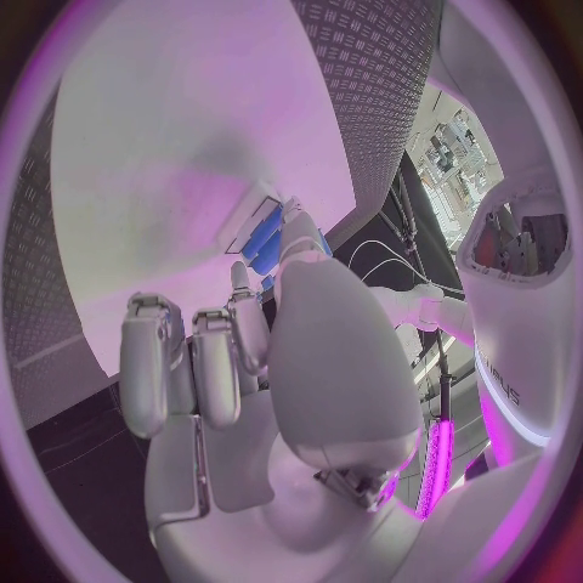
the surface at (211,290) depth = 21.1 cm
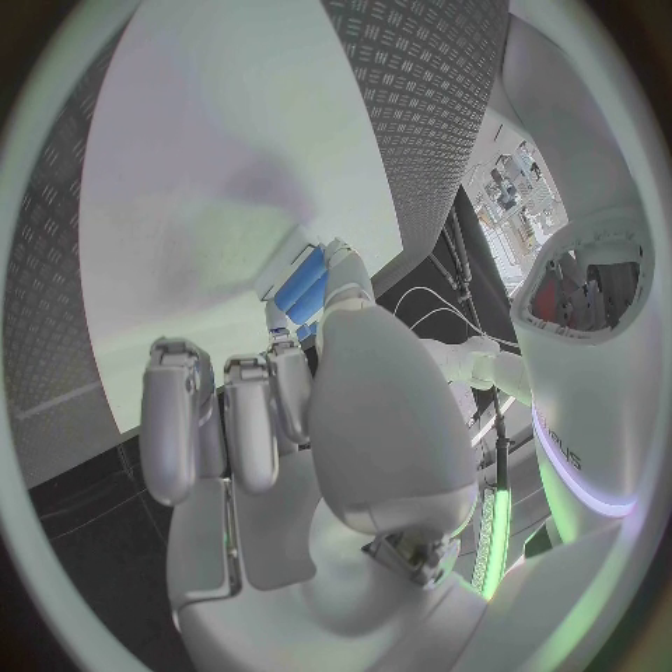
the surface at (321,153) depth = 8.1 cm
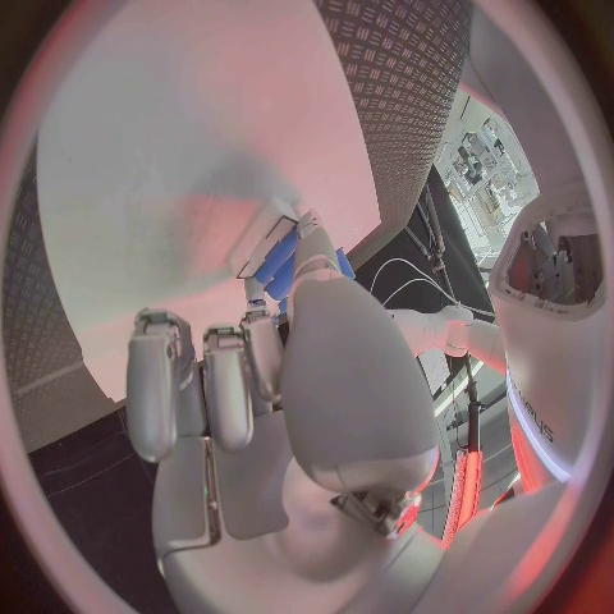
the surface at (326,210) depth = 15.4 cm
